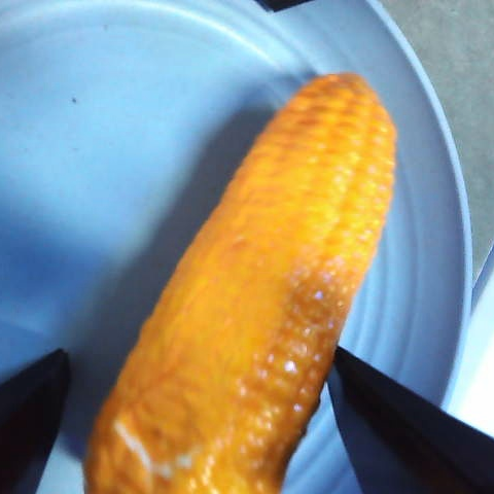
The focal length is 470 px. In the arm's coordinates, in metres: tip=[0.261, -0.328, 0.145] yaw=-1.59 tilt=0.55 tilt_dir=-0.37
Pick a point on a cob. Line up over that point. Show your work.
Cob: pixel (200, 355)
Spot straight below the gripper: (203, 359)
Error right in the picture ≈ -0.005 m
Error up in the picture ≈ 0.003 m
Picture right, in the arm's axes = (cos(yaw), sin(yaw)) = (cos(-1.59), sin(-1.59)) = (-0.019, -1.000)
Picture up, in the arm's axes = (-sin(yaw), cos(yaw)) = (1.000, -0.019)
Move = error right * picture right + error up * picture up = -0.005 * (-0.019, -1.000) + 0.003 * (1.000, -0.019) = (0.003, 0.005) m
New position = tip + move = (0.261, -0.328) + (0.003, 0.005) = (0.264, -0.323) m
Length of the move = sqrt(0.003^2 + 0.005^2) = 0.006 m
Lined up before the move (within 0.02 m)? 0.006 < 0.02, so yes
